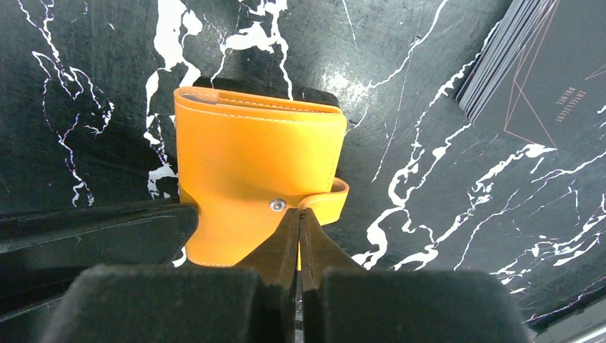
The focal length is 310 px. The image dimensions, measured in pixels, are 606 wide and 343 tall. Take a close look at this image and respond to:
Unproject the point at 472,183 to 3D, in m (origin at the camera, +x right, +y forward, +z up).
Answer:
(0.101, 0.184, -0.005)

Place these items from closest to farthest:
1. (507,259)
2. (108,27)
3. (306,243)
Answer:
(306,243), (108,27), (507,259)

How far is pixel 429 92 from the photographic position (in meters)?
0.147

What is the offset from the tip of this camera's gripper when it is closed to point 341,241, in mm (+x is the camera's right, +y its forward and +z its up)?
(27, 59, -26)

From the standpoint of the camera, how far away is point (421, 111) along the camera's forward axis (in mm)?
152

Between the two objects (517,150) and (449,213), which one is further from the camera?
(449,213)

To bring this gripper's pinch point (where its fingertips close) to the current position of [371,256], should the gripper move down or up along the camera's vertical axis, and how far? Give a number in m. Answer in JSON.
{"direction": "down", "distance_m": 0.039}

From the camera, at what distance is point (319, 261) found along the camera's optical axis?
8.3 centimetres

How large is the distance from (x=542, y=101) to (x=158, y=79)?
0.168m

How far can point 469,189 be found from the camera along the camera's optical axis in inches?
7.37

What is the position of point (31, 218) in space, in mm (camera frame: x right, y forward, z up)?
(-106, 119, -17)

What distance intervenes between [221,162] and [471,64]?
0.398 feet

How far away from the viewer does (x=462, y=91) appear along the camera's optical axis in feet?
0.479

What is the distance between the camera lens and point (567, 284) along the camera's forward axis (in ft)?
0.869

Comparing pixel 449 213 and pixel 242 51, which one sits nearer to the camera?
pixel 242 51

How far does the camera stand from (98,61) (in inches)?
5.01

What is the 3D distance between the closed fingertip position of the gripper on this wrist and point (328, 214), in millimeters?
20

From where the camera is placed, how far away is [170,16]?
119 millimetres

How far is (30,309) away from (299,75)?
131mm

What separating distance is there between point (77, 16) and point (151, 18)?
0.027m

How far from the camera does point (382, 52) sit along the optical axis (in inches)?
5.27

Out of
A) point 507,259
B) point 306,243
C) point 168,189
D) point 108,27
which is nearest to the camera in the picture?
point 306,243

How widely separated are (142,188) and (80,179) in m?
0.031

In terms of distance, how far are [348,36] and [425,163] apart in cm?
8.4

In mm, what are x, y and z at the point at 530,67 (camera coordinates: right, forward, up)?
(92, 124, 43)

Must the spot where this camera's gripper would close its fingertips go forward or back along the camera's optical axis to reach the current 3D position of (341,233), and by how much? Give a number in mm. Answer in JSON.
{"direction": "forward", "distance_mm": 53}

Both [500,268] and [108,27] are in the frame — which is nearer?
[108,27]
